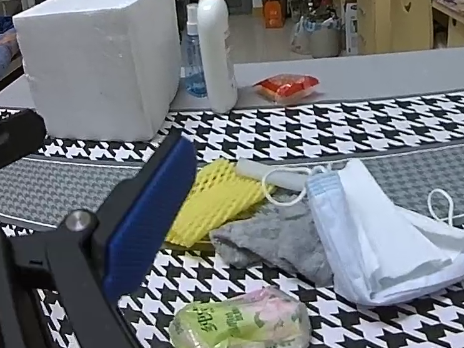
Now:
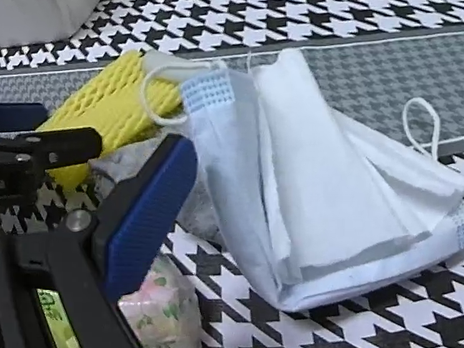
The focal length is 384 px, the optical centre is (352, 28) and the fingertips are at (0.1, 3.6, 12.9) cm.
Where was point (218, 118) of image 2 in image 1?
[334, 197]
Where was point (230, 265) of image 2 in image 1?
[323, 294]
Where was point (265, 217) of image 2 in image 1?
[359, 249]
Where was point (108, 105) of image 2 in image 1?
[210, 196]
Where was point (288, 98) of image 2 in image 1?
[357, 188]
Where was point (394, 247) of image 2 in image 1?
[433, 267]
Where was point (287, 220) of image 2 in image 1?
[374, 249]
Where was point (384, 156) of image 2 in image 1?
[420, 220]
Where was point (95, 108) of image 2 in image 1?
[199, 197]
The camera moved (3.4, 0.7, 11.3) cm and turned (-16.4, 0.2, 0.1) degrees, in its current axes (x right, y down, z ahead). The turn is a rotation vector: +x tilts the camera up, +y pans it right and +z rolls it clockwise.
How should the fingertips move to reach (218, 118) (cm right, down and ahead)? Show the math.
Match in image 1: (334, 197)
Lens distortion: noticeable, but triangulation still works here
Without the rotation = (334, 197) rotated by (16.4, -0.2, -0.1) degrees = (334, 78)
Disparity in x = 334 - 218 = 116 px
Pixels from centre = 334 - 352 = -18 px
Depth = (focal length * move right - pixels from centre * move ahead) / disparity = (384 * 3.4 - (-18) * 11.3) / 116 = (1305.6 - (-203.4)) / 116 = 1509 / 116 = 13.0 cm
Right of the camera ~ -4.8 cm
Down from the camera ~ 3.3 cm
From the fingertips = (right, down, depth) - fingertips = (-4.8, 3.3, 13.0) - (0.1, 3.6, 12.9) = (-4.9, -0.3, 0.1) cm
Between the fingers? maybe
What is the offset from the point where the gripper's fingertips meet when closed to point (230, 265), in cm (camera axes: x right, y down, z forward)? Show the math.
Match in image 1: (323, 294)
Lens distortion: too large to triangulate
Estimated depth ~ 14.0 cm
Right of the camera ~ -5.4 cm
Down from the camera ~ 10.5 cm
From the fingertips = (right, down, depth) - fingertips = (-5.4, 10.5, 14.0) - (0.1, 3.6, 12.9) = (-5.5, 6.9, 1.1) cm
Between the fingers? no
